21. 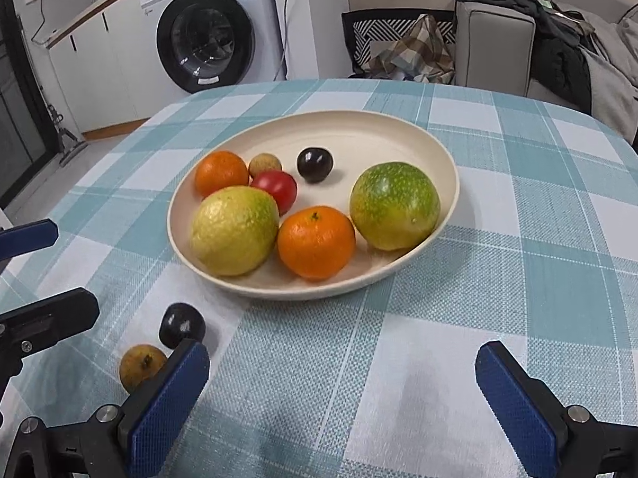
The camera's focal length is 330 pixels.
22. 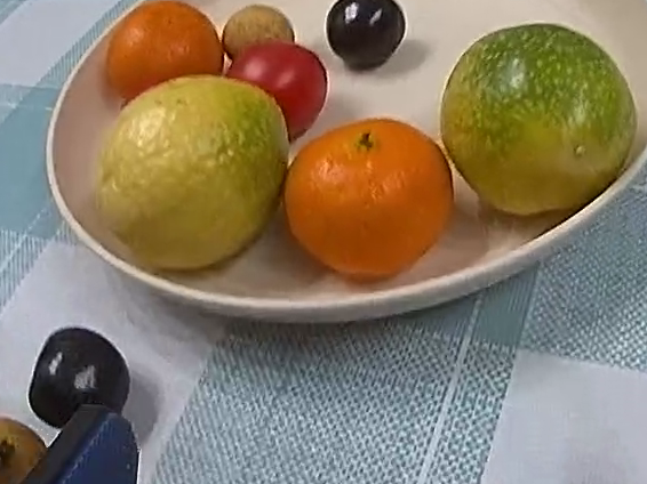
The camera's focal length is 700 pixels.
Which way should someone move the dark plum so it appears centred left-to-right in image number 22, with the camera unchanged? right
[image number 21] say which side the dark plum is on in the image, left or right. left
